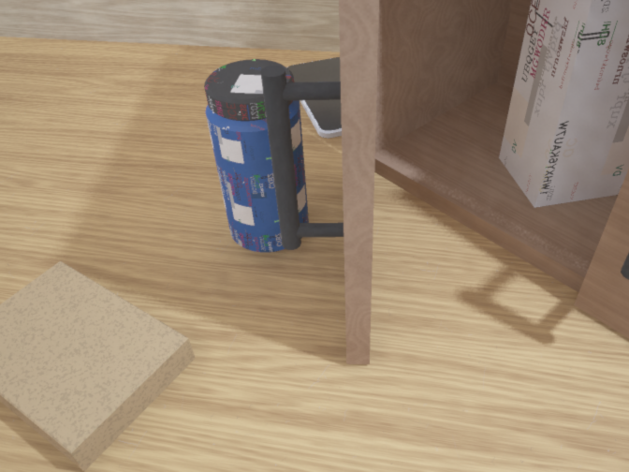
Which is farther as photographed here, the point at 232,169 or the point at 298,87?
the point at 232,169

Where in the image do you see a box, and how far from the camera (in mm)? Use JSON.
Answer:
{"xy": [72, 360], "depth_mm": 334}

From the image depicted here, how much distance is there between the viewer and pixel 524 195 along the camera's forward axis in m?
0.43

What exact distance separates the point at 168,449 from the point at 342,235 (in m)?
0.15

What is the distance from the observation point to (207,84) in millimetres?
351

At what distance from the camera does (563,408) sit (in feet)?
1.04

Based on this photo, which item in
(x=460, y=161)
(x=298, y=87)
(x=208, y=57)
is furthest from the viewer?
(x=208, y=57)

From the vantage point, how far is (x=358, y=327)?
32.0 cm

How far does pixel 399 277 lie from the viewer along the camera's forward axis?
39.9 centimetres

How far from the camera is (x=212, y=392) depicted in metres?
0.34

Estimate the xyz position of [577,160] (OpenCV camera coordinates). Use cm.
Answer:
(18.7, -5.4, 39.9)

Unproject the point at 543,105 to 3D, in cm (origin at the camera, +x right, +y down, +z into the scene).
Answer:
(15.8, -9.0, 38.8)

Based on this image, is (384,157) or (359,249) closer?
(359,249)

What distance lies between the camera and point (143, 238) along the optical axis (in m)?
0.44

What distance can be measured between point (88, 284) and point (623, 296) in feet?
1.11

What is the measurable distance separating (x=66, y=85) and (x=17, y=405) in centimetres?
43.0

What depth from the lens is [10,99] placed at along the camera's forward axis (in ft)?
2.03

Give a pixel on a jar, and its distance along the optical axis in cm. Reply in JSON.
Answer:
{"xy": [250, 153], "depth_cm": 35.6}

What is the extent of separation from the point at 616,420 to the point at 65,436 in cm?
29.9
